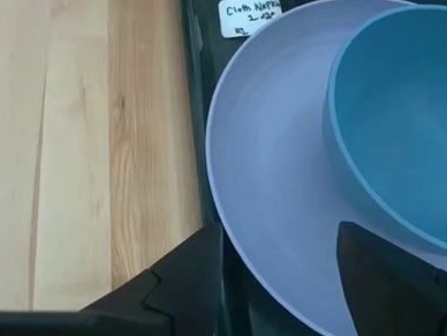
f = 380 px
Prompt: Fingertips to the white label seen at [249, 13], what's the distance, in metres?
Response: 0.245

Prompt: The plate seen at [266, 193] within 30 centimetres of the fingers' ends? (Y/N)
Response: Y

